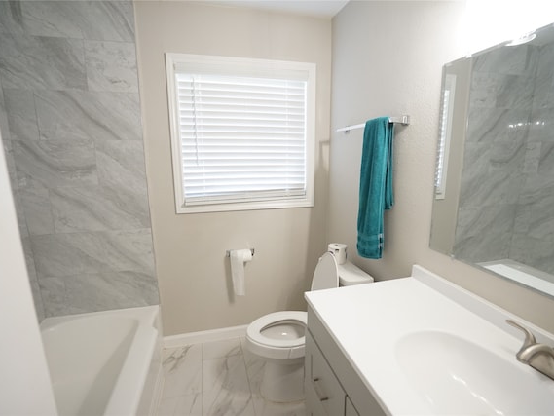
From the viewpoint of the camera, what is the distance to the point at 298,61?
2.06 meters

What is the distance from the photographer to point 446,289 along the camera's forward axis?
116 centimetres

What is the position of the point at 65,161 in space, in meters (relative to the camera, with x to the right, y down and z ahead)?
(-1.30, -0.29, 1.71)

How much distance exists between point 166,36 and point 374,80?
137 cm

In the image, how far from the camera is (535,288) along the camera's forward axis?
0.85m

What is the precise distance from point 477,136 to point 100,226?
2.12 metres

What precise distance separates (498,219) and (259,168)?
5.08 feet

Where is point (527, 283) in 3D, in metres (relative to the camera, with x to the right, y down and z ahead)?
(0.82, 0.25, 0.87)

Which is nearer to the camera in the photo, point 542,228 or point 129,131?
point 542,228

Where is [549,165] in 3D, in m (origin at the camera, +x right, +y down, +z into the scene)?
(0.82, -0.13, 0.81)

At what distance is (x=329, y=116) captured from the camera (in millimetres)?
2180

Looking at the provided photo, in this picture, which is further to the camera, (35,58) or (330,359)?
(35,58)

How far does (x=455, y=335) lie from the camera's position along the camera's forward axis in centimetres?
93

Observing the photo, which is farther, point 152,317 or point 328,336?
point 152,317

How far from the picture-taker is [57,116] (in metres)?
1.66

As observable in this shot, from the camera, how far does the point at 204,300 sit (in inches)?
87.1

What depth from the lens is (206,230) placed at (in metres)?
2.11

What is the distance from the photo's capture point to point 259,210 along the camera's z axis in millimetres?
2178

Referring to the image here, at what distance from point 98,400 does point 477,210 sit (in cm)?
221

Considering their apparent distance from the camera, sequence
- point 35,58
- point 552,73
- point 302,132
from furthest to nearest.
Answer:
point 302,132, point 35,58, point 552,73

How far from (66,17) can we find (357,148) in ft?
6.17

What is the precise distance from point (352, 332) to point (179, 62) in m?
1.93

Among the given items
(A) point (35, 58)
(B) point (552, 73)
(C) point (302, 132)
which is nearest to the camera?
(B) point (552, 73)
